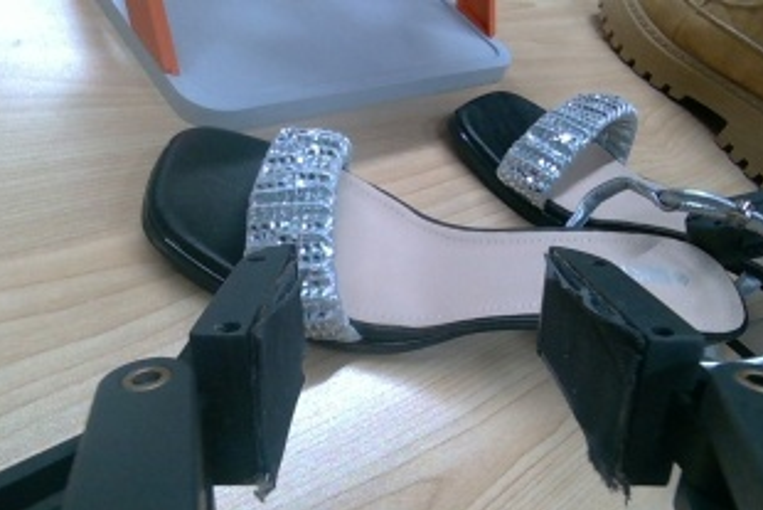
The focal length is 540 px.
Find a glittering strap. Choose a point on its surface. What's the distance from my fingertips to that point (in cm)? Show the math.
Where the fingertips would meet: at (436, 305), depth ≈ 11.2 cm
Glittering strap: at (306, 156), depth ≈ 19.6 cm
Forward = object depth - fingertip depth = 19.6 - 11.2 = 8.4 cm
Right of the fingertips ≈ -4.0 cm
Down from the fingertips ≈ -5.3 cm
Distance = √(forward² + right² + down²) = √(8.4² + (-4.0)² + (-5.3)²) = 10.7 cm
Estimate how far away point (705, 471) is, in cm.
7.4
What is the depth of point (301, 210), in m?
0.18
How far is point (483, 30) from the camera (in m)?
0.38
